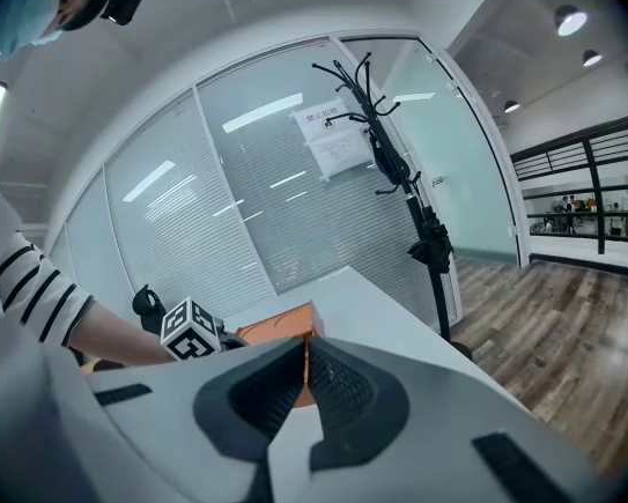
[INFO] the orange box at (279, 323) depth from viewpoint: 44.3 cm.
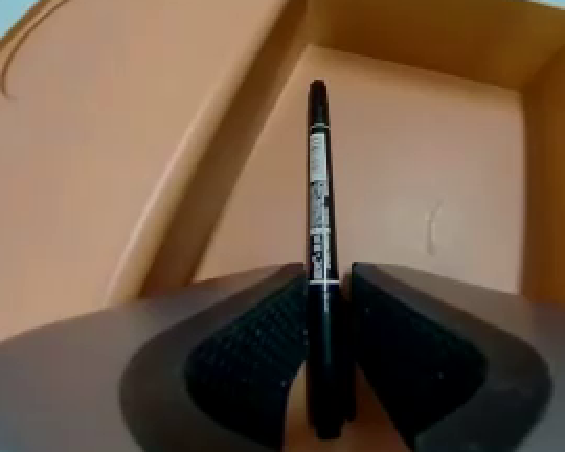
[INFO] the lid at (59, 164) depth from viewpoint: 8.8 cm.
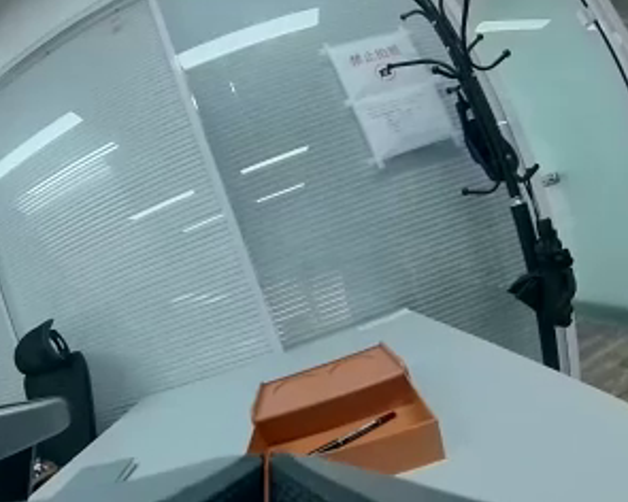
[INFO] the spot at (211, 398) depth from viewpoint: 80.7 cm.
